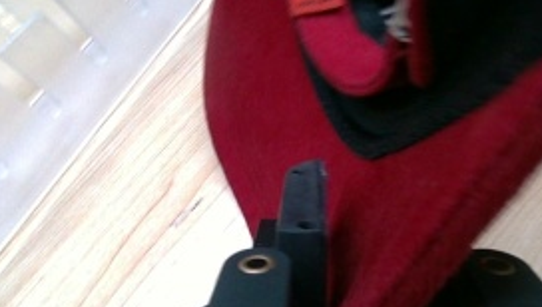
The depth at point column 459, row 248 is 6.2 cm.
The depth at point column 240, row 294 is 6.5 cm.
The depth at point column 437, row 236 is 6.2 cm.
The depth at point column 517, row 146 is 5.5 cm.
The depth at point column 419, row 278 is 6.5 cm.
